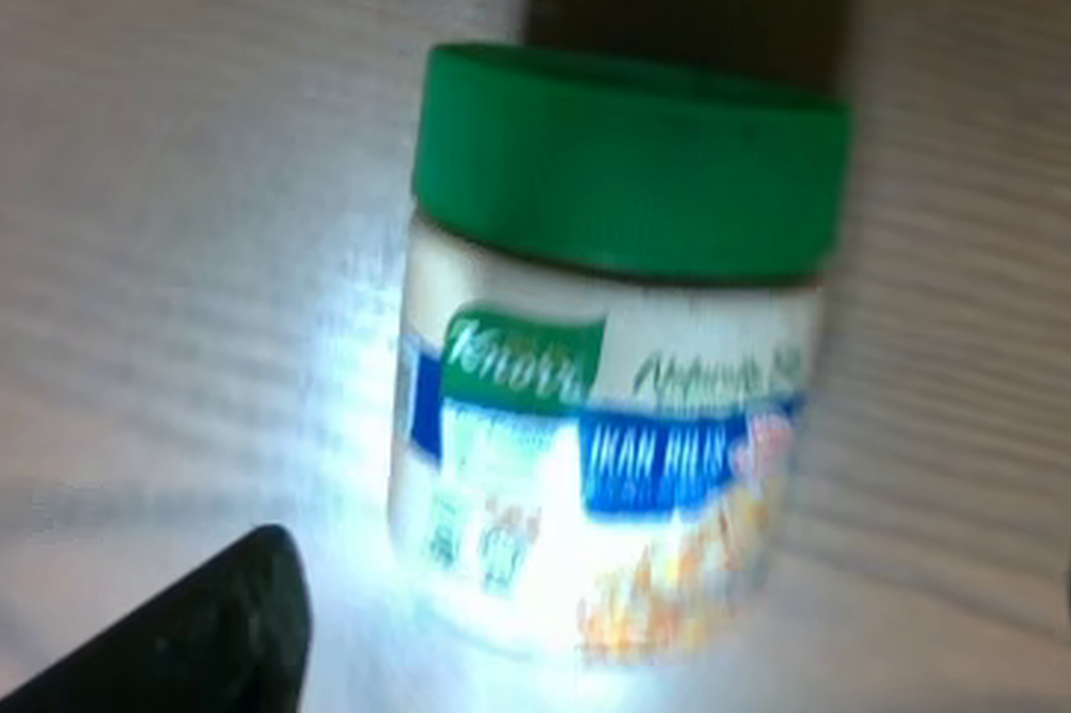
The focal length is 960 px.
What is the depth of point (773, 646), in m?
0.212
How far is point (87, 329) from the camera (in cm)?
19.7
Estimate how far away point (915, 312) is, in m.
0.192
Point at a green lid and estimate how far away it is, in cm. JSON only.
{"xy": [605, 164], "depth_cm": 11.9}
